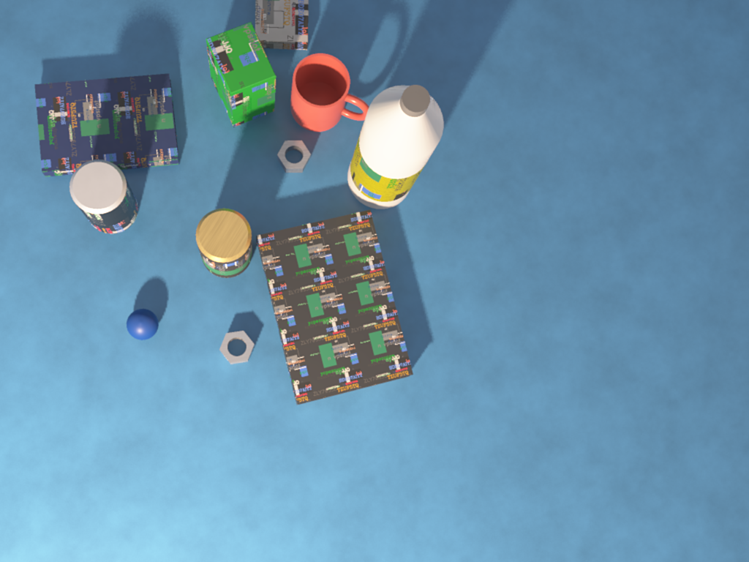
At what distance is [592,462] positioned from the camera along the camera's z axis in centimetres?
129.7

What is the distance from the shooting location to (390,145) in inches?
42.41

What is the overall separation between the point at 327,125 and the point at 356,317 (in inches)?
10.39

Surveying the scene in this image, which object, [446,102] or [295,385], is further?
[446,102]

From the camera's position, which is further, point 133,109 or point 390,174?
point 133,109

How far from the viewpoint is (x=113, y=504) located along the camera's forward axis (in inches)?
47.92

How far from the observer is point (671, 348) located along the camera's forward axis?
52.55 inches

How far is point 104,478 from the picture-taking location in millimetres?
1221

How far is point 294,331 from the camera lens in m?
1.243

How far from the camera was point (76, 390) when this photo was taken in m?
1.234

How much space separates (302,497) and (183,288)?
310 millimetres

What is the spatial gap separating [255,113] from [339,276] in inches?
9.73

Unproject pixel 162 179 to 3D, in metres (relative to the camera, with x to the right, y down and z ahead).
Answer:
(-0.281, -0.134, 1.290)

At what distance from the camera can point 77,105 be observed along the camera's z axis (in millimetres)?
1270

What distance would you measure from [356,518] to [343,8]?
692 mm

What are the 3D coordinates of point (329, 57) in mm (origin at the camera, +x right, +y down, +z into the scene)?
(-57, -285, 1244)

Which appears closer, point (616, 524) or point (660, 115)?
point (616, 524)
